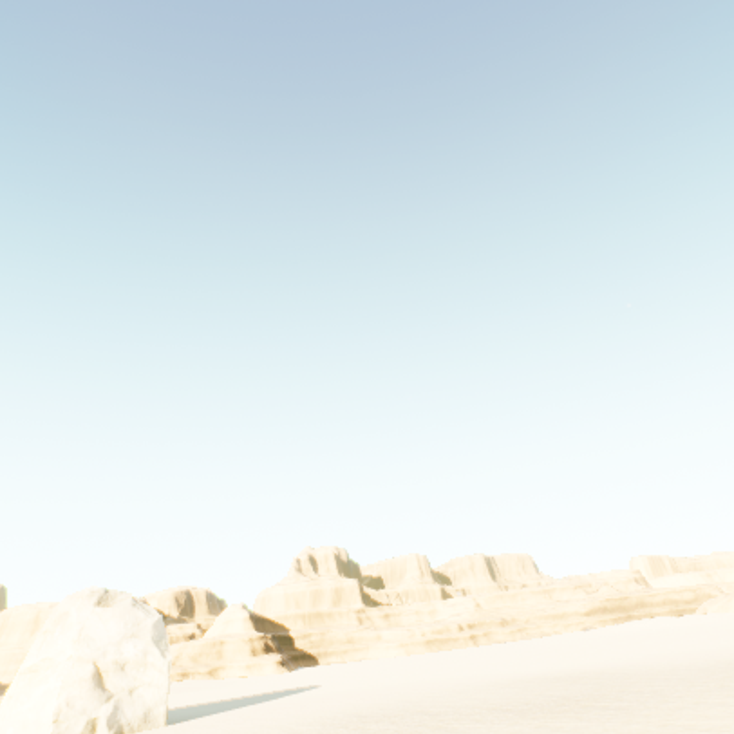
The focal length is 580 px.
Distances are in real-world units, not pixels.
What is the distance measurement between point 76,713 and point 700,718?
27.0 meters

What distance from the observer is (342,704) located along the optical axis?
3096cm

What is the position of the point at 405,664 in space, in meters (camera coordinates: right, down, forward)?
(4.74, 32.69, 64.31)

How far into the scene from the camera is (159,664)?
32989 mm

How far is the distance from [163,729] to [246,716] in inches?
156

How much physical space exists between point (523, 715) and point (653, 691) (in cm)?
559

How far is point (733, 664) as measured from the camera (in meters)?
26.4

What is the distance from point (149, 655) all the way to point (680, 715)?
27.3 metres

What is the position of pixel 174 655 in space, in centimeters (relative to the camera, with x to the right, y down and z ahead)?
(-2381, 3647, 7633)

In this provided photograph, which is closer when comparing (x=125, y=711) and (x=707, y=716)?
(x=707, y=716)

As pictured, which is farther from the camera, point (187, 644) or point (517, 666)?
point (187, 644)

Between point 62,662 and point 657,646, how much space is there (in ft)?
135

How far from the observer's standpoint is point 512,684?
30068 millimetres

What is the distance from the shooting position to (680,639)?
49.4 m

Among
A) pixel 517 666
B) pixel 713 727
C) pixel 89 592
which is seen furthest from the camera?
pixel 517 666

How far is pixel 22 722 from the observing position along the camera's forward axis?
29.0 metres

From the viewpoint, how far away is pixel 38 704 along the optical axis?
29134mm

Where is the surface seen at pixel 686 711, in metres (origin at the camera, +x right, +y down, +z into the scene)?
(9.51, 10.15, 16.60)

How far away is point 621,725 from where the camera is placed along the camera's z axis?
15796 millimetres

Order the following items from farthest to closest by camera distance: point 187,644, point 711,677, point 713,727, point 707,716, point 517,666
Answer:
point 187,644 → point 517,666 → point 711,677 → point 707,716 → point 713,727

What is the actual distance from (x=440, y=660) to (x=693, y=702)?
163 ft

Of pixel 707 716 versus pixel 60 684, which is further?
pixel 60 684

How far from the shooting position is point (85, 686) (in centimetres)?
2981
